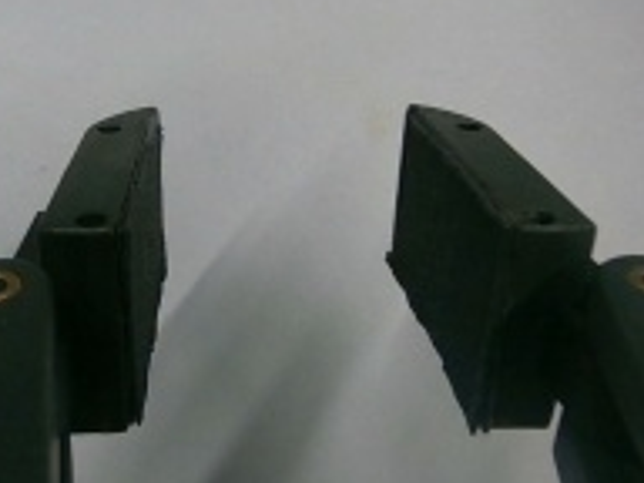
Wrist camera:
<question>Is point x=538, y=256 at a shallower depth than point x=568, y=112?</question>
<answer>Yes</answer>
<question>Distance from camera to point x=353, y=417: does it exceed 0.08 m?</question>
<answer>Yes</answer>
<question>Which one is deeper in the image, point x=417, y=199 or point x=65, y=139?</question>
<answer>Point x=65, y=139</answer>
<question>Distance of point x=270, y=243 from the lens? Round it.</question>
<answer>0.13 m</answer>
